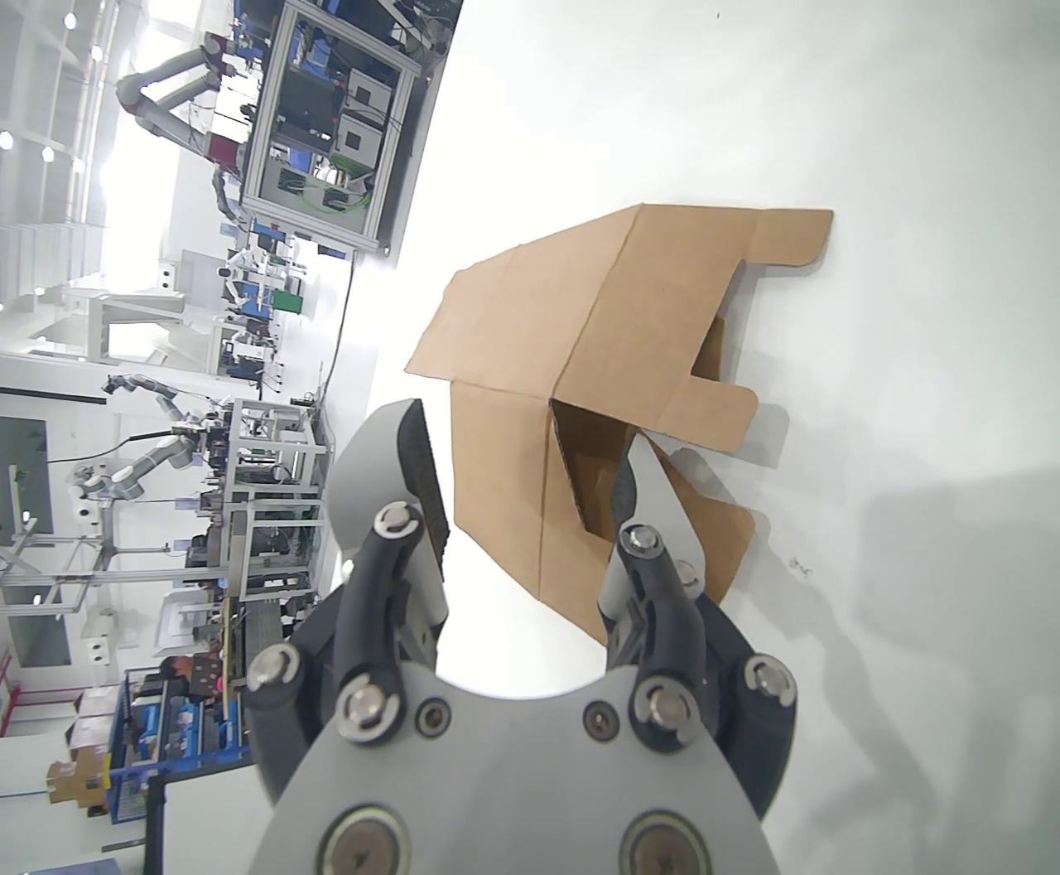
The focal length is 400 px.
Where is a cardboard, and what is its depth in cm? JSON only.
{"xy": [580, 335], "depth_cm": 14.1}
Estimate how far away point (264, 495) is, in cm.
395.6
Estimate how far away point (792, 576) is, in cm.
11.1
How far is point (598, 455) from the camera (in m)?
0.15
